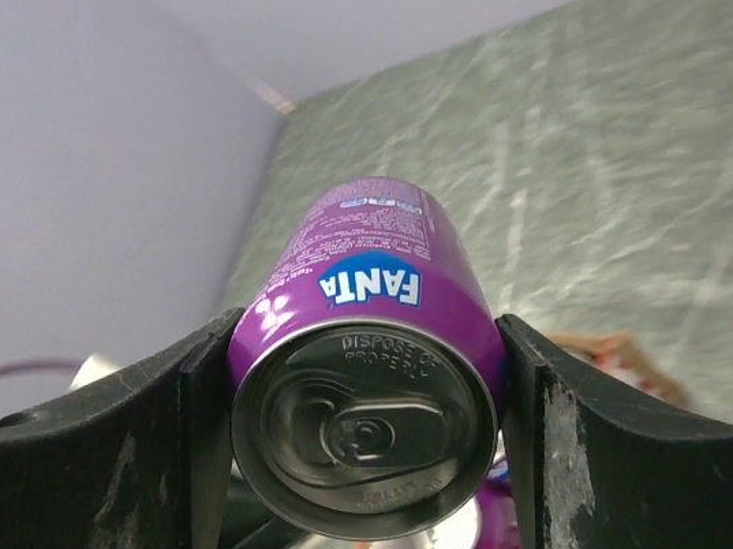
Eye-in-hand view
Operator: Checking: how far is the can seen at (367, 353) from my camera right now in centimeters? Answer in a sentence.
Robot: The camera is separated from the can seen at (367, 353) by 10.6 centimeters.
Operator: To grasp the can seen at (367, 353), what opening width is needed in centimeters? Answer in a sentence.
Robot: In reality, the can seen at (367, 353) is 6.0 centimeters wide.
